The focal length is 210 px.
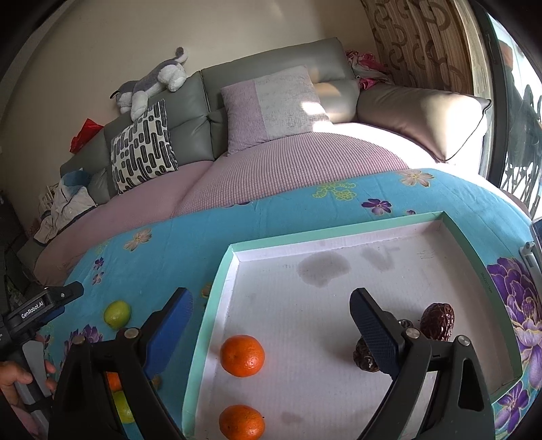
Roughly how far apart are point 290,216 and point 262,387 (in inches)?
9.90

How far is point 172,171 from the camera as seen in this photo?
2.726 ft

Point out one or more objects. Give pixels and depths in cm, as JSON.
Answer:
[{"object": "bench", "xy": [146, 257], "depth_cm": 35.7}, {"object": "sofa", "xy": [271, 162], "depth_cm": 52.9}, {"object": "tray", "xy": [216, 281], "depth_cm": 22.5}, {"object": "lime", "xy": [117, 313], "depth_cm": 22.9}]

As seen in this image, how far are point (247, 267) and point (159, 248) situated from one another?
0.706ft

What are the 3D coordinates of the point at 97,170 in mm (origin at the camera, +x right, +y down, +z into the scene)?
(-1208, -435, 1027)

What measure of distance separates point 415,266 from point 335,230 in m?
0.11

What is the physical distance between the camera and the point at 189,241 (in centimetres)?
35.6

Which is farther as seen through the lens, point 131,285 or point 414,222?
point 131,285

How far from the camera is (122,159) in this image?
0.78 m

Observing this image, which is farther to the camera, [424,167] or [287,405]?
[424,167]

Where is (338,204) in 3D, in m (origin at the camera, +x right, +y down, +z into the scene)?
(0.111, -0.046, 0.322)

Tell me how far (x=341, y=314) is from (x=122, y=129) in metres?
1.44

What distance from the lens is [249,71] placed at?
795mm

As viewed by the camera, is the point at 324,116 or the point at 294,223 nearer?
the point at 294,223

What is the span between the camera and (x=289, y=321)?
193mm

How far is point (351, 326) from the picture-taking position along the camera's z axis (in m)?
0.17

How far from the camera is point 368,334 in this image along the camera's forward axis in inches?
3.19

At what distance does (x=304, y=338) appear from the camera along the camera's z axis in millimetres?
175
